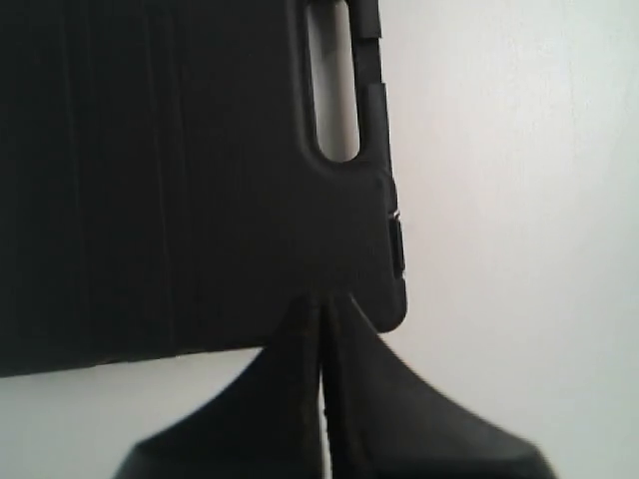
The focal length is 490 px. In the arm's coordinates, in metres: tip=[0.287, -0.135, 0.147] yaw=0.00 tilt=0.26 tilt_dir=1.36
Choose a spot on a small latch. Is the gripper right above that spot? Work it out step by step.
Small latch: pixel (396, 244)
Spot straight below the gripper: (308, 262)
Error right in the image ~ 0.042 m
Error up in the image ~ 0.007 m
Image right, in the arm's axes = (cos(yaw), sin(yaw)) = (cos(0.00), sin(0.00)) = (1.000, 0.000)
Image up, in the arm's axes = (-sin(yaw), cos(yaw)) = (0.000, 1.000)
Move = error right * image right + error up * image up = 0.042 * (1.000, 0.000) + 0.007 * (0.000, 1.000) = (0.042, 0.007) m
Goal = tip + move = (0.287, -0.135) + (0.042, 0.007) = (0.329, -0.128) m
Distance to move = sqrt(0.042**2 + 0.007**2) = 0.043 m
Lined up (within 0.02 m)? 0.043 >= 0.02, so no
